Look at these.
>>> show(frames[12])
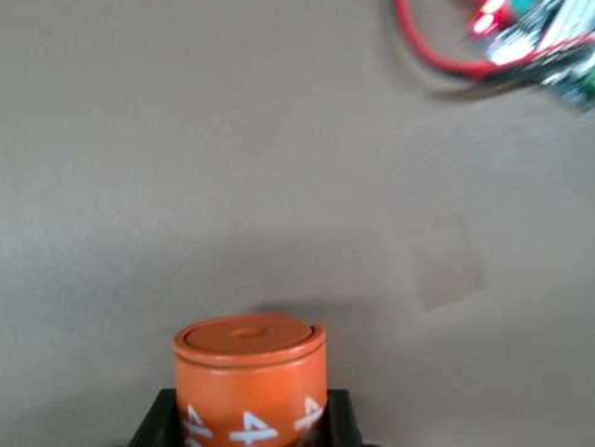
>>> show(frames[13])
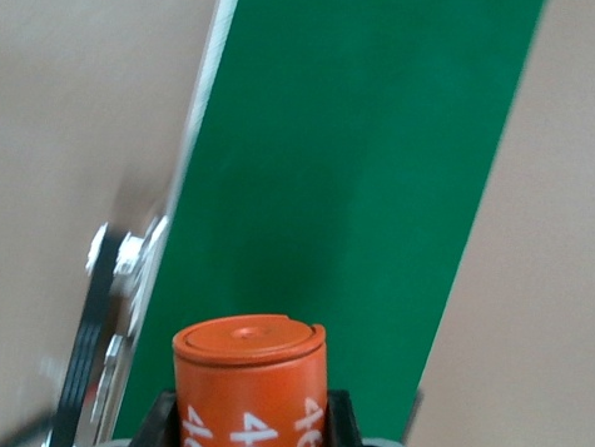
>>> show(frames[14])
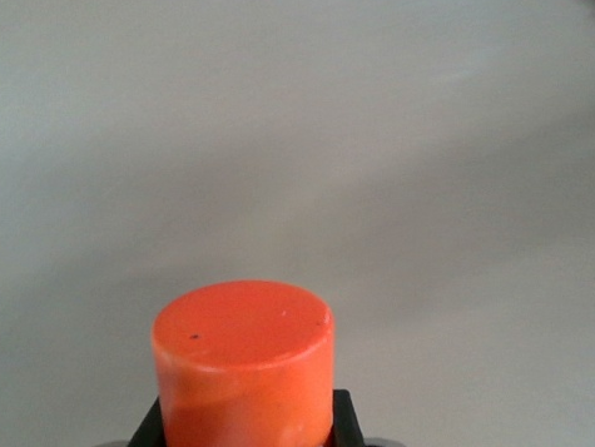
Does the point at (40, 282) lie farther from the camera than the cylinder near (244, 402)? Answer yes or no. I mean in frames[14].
yes

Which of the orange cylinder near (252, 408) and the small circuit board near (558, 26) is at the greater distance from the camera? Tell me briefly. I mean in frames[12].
The small circuit board, by depth.

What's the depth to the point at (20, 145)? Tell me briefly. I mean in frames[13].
Roughly 24.2 centimetres from the viewpoint.

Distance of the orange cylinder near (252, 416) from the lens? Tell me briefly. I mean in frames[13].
12.8 centimetres from the camera.

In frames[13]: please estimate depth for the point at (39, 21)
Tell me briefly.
Around 23.6 centimetres.

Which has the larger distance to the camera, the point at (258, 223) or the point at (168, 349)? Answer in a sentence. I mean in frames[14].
My answer is the point at (258, 223).

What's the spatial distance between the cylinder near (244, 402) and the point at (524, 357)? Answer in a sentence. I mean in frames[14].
It comes to 21.4 centimetres.

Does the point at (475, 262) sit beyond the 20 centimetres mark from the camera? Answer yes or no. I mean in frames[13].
yes

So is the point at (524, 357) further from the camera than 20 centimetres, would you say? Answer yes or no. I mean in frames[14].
yes

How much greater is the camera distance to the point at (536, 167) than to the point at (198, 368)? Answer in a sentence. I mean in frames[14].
It's 12.7 centimetres deeper.

